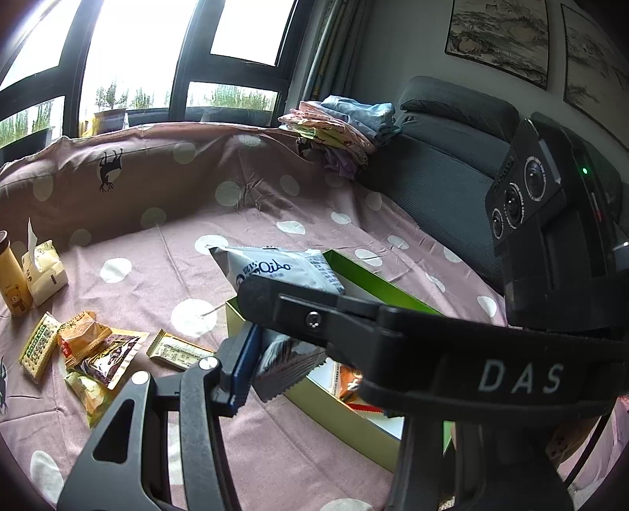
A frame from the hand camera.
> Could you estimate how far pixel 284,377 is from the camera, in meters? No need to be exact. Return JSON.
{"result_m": 0.09}
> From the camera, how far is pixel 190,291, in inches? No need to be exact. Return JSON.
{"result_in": 13}
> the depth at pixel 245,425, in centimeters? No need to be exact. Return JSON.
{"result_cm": 19}
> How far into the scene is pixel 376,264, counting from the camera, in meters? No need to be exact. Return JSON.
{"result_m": 0.53}
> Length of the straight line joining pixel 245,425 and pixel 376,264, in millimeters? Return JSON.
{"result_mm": 429}
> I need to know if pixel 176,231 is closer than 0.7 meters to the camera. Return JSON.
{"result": true}
